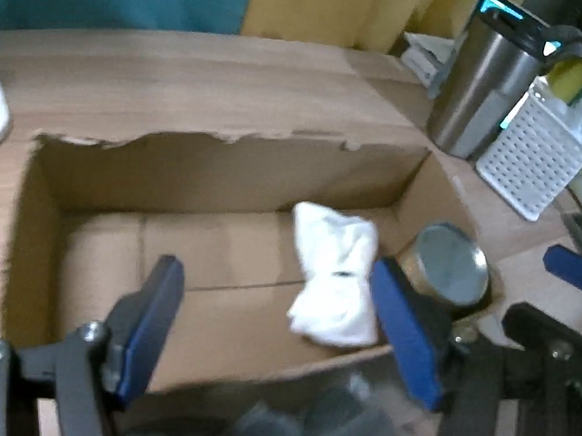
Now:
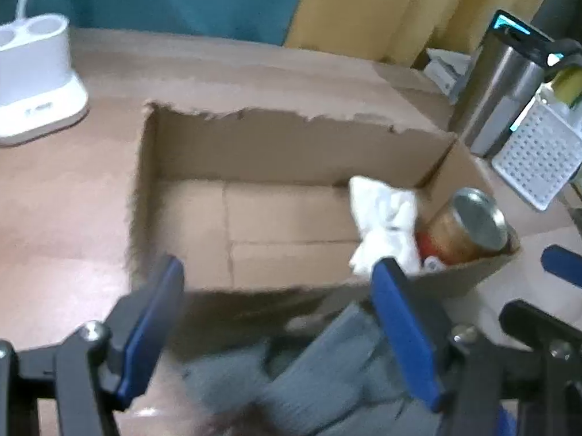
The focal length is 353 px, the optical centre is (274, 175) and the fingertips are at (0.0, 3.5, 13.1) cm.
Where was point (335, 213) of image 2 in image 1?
[277, 248]
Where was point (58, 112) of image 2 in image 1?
out of view
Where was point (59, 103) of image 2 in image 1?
out of view
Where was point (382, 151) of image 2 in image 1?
[335, 170]
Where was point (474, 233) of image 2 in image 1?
[443, 284]
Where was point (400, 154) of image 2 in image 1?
[357, 172]
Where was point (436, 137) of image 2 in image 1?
[403, 151]
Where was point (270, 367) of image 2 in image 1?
out of view
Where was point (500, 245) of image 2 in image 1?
[477, 296]
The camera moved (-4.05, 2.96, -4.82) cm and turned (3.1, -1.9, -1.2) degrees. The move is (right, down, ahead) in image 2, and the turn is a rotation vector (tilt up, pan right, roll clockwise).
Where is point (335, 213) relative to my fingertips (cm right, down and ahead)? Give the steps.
In image 1: (277, 248)
Lens distortion: small
With the camera's turn undone = (277, 248) rotated by (-3.1, 1.9, 1.2) degrees = (287, 268)
Disparity in y = 268 - 213 = 55 px
Pixels from centre = 268 - 175 = 93 px
Depth = (focal length × move down - pixels from centre × move ahead) / disparity = (353 × 2.96 - 93 × (-4.82)) / 55 = (1044.88 - (-448.26)) / 55 = 1493.14 / 55 = 27.1 cm
Right of the camera = (x - centre x) × depth / focal length = (335 - 274) × 27.1 / 353 = 4.7 cm
Down from the camera = (y - centre y) × depth / focal length = (213 - 175) × 27.1 / 353 = 2.9 cm
From the fingertips = (right, down, depth) - fingertips = (4.7, 2.9, 27.1) - (0.0, 3.5, 13.1) = (4.7, -0.6, 14.0) cm
Would closing now pinch that exact spot? no
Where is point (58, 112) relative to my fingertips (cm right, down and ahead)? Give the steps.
In image 1: out of view, so can't triangulate
Depth by eye ≈ 26.4 cm
Right of the camera ≈ -18.9 cm
Down from the camera ≈ -5.5 cm
From the fingertips = (right, down, depth) - fingertips = (-18.9, -5.5, 26.4) - (0.0, 3.5, 13.1) = (-18.9, -9.0, 13.3) cm
Would closing now pinch that exact spot? no
